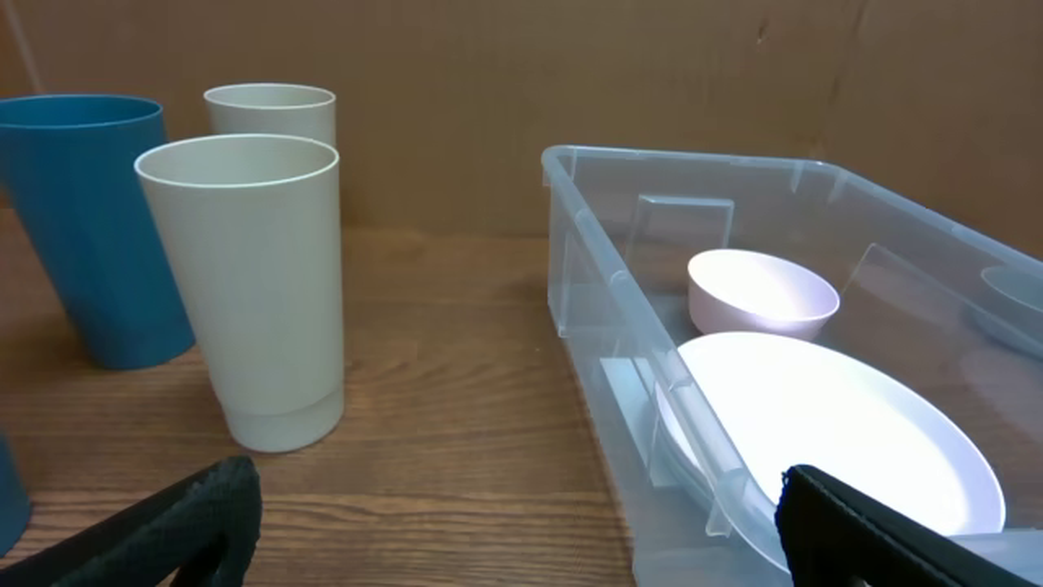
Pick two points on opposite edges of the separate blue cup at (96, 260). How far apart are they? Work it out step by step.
Actual span: about 17.7 cm
Endpoints: (74, 95), (111, 368)
Apparent span = sqrt((111 - 74)^2 + (368 - 95)^2) = 275 px
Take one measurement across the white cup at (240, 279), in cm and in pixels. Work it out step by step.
Actual span: about 17.6 cm
Endpoints: (236, 135), (245, 445)
Apparent span = sqrt((245 - 236)^2 + (445 - 135)^2) = 310 px
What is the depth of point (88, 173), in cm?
28.9
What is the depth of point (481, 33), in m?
0.510
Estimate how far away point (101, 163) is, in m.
0.290
